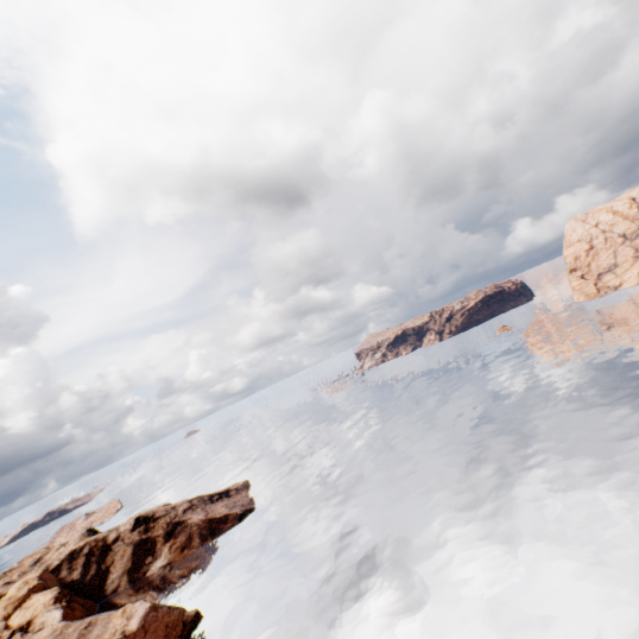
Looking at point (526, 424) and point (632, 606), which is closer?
point (632, 606)

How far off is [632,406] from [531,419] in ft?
44.9

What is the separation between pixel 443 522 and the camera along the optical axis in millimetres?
43473

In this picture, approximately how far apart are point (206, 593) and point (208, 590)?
418 mm

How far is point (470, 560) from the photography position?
35529 millimetres

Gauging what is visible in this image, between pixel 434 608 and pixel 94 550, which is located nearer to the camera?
pixel 434 608

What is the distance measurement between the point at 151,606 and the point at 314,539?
2156cm

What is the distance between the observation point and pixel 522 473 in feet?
149

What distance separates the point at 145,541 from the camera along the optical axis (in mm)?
72319

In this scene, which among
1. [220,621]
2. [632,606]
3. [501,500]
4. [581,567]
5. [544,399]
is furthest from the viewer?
[544,399]

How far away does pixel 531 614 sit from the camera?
89.3 feet

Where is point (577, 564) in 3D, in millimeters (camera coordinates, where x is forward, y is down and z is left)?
(29356, 20455, -21464)

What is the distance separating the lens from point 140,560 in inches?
2800

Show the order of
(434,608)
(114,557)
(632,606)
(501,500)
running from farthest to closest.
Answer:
(114,557)
(501,500)
(434,608)
(632,606)

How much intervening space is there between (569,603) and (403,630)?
1370cm

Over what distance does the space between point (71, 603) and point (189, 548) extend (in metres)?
18.2

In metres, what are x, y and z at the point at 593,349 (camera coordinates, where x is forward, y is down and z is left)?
(75.62, 6.74, -57.50)

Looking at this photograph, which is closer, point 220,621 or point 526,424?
point 220,621

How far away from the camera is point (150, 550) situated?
71.8 m

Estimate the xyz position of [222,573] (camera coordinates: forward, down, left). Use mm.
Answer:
(57009, 38573, 14341)

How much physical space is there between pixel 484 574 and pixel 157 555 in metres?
62.9

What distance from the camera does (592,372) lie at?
64958 mm

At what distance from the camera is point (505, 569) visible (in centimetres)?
3243
